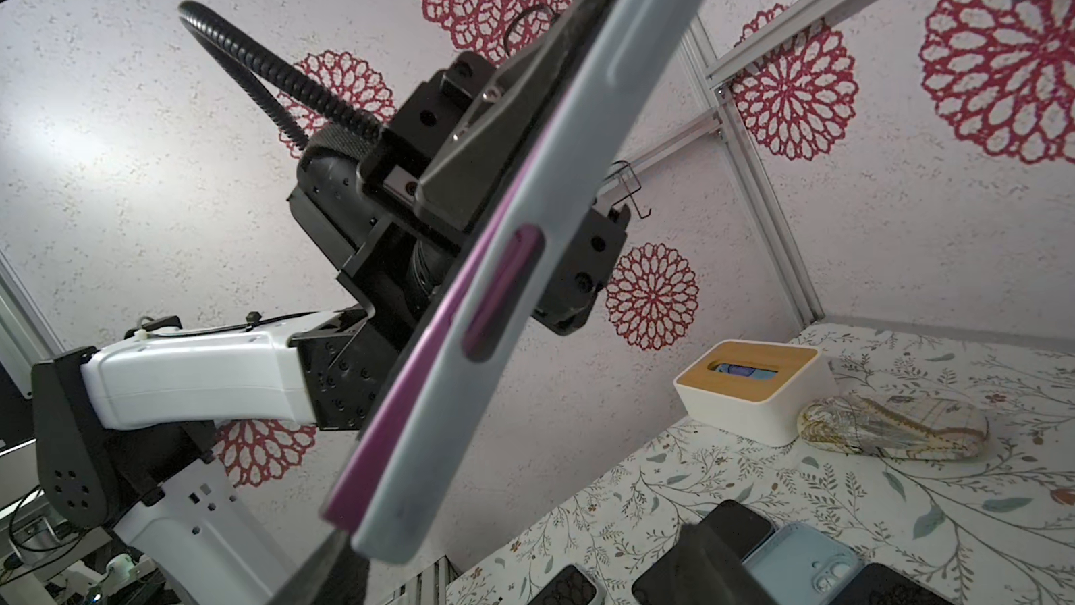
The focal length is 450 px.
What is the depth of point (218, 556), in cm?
35.3
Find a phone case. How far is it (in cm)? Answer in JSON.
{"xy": [804, 566], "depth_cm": 39.8}
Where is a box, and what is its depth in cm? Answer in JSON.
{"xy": [746, 406], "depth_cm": 56.1}
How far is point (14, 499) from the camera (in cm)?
66.7
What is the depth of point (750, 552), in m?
0.43
